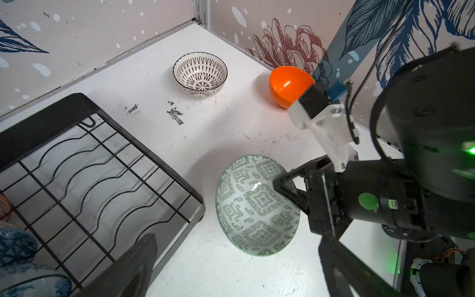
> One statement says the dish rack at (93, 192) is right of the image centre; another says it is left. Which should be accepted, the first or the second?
the second
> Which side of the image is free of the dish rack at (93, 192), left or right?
right
